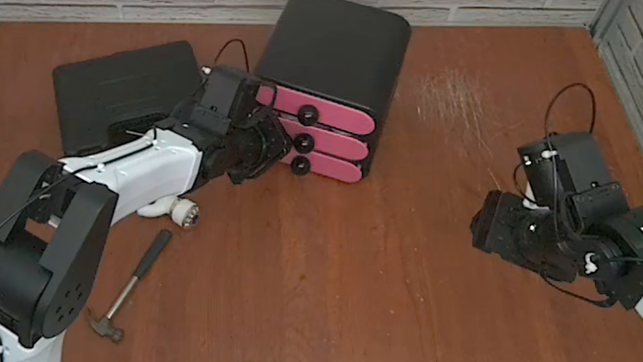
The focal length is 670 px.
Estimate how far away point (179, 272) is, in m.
0.94
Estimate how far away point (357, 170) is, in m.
0.98
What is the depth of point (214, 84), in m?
0.78
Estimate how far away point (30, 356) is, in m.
0.53
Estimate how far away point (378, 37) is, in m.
1.00
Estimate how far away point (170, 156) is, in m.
0.68
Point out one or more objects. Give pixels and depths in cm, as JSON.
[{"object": "white pipe fitting brass thread", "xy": [186, 211], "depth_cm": 94.8}, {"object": "black plastic tool case", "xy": [109, 87], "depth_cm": 107.0}]
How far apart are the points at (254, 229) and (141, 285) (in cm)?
17.9
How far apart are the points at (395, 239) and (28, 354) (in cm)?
57.2
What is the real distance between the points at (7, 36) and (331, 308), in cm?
75.3
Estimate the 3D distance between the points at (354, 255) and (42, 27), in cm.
70.2
